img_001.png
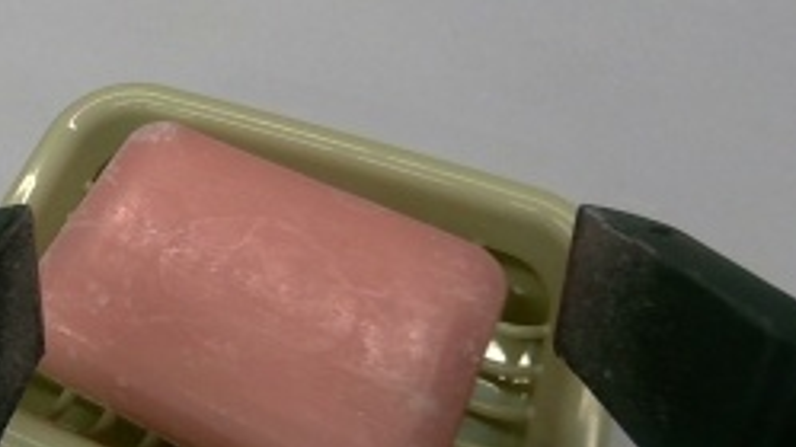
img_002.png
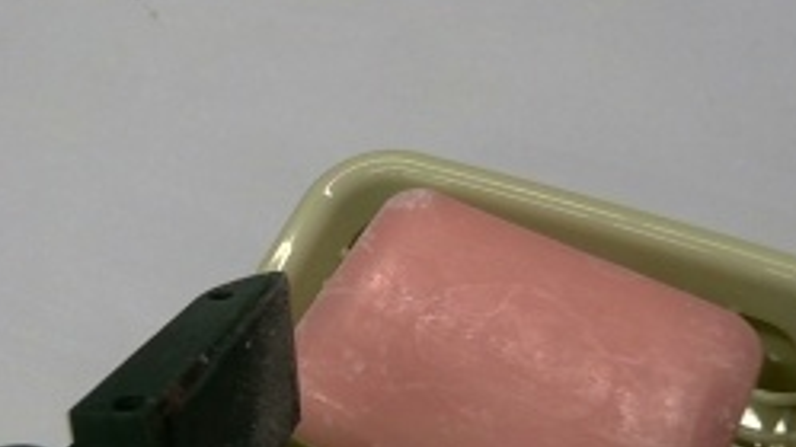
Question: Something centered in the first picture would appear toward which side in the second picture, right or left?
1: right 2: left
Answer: 1

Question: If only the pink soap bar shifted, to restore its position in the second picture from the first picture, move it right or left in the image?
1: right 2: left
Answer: 1

